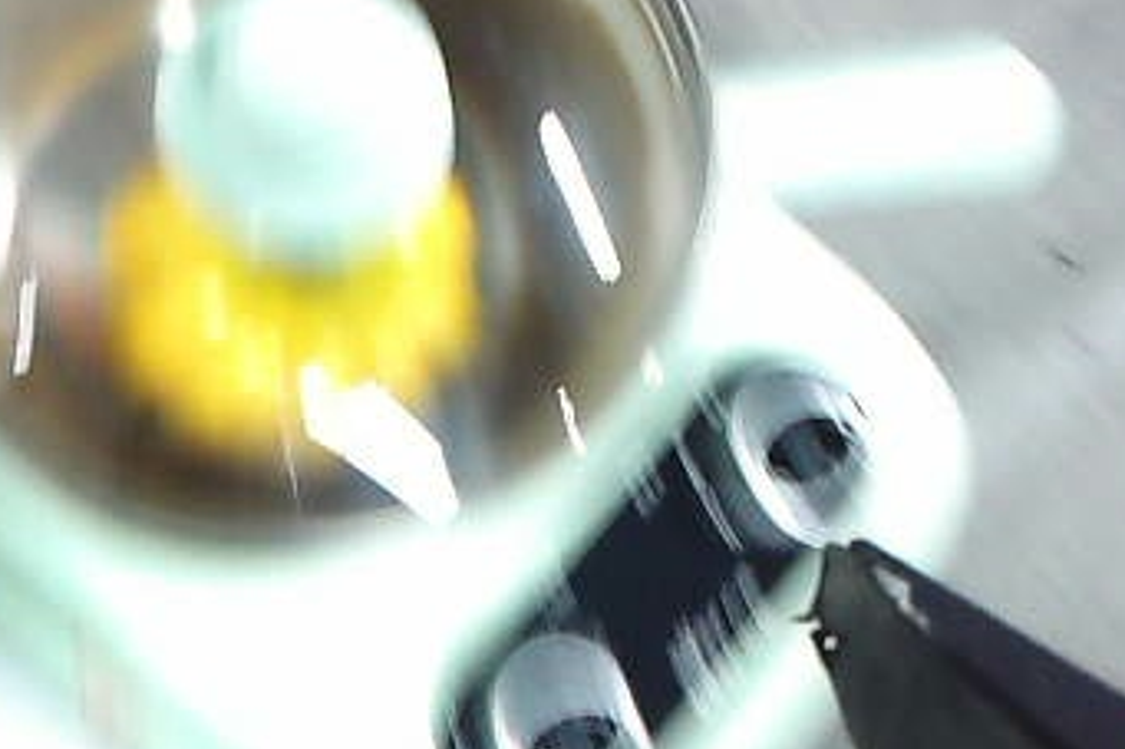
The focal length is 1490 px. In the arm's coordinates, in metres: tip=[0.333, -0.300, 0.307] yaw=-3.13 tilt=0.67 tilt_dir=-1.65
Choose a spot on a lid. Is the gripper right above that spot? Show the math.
Lid: at (268, 110)
Where the gripper would land: (284, 674)
Offset right in the image: about -0.007 m
Offset up in the image: about 0.077 m
Image right, in the arm's axes = (cos(yaw), sin(yaw)) = (cos(-3.13), sin(-3.13)) = (-1.000, -0.012)
Image up, in the arm's axes = (-sin(yaw), cos(yaw)) = (0.012, -1.000)
Move = offset right * image right + offset up * image up = -0.007 * (-1.000, -0.012) + 0.077 * (0.012, -1.000) = (0.008, -0.077) m
Target = tip + move = (0.333, -0.300) + (0.008, -0.077) = (0.341, -0.377) m
Length of the move = sqrt(0.008^2 + (-0.077)^2) = 0.077 m
Lined up (within 0.02 m)? 0.077 >= 0.02, so no
